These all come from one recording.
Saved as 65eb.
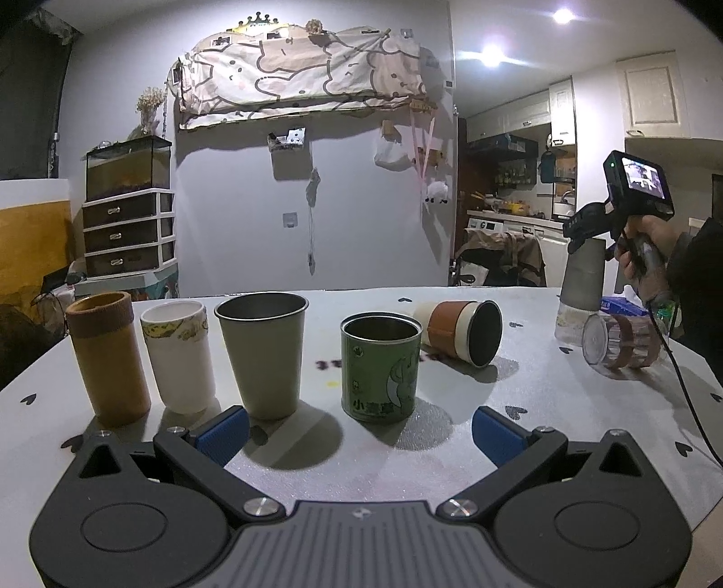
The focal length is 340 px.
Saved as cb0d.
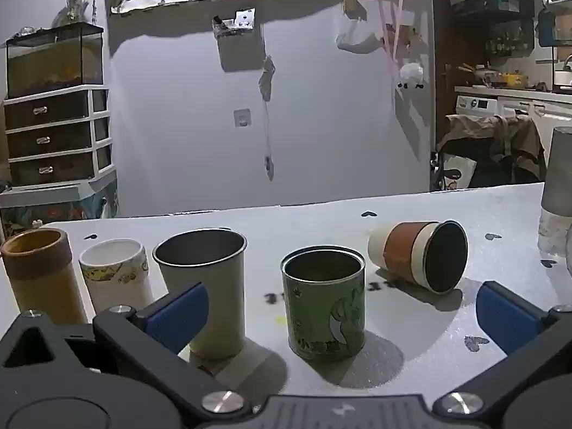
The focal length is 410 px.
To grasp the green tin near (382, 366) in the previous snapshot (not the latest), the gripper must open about 0.067 metres.
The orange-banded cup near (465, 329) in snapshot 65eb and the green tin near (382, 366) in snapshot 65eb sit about 0.137 metres from each other.
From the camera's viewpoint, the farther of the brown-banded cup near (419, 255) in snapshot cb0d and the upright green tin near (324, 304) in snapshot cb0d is the brown-banded cup.
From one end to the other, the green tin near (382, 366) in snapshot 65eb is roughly 0.108 metres.
